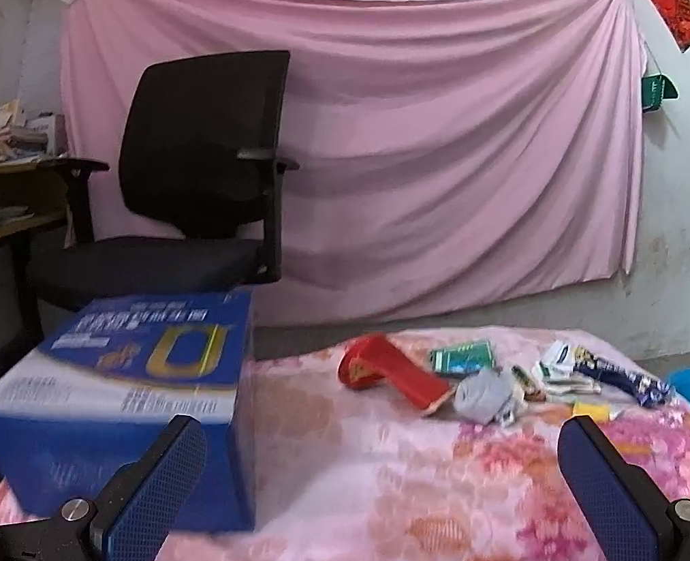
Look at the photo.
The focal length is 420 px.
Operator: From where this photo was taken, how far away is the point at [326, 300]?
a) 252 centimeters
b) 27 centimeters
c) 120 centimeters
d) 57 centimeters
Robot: c) 120 centimeters
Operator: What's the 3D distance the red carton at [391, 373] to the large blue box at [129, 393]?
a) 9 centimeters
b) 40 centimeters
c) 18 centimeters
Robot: c) 18 centimeters
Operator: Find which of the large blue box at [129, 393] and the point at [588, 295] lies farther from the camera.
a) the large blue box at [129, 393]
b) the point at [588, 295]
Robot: b) the point at [588, 295]
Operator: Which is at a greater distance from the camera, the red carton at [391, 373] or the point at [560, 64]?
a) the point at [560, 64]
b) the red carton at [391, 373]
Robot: a) the point at [560, 64]
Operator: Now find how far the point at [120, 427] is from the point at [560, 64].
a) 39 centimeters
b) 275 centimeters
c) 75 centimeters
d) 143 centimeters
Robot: d) 143 centimeters
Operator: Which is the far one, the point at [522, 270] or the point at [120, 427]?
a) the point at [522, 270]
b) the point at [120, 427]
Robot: a) the point at [522, 270]
